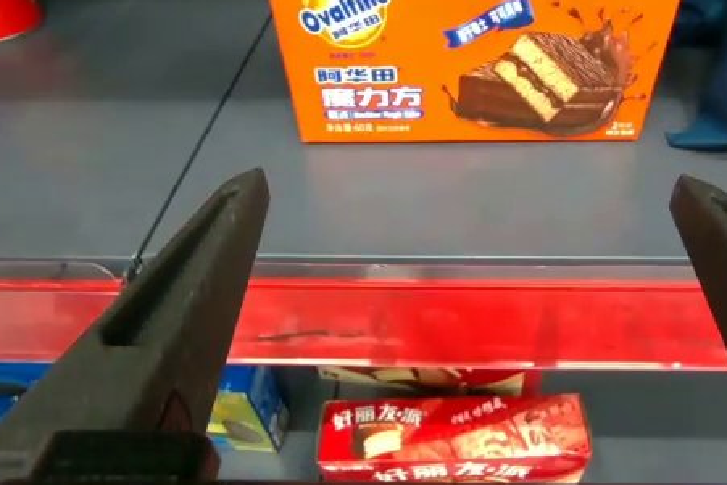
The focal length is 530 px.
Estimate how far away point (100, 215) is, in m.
0.243
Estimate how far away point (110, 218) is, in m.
0.242
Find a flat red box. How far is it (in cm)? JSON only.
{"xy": [456, 439], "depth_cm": 47.3}
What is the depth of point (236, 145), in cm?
28.2
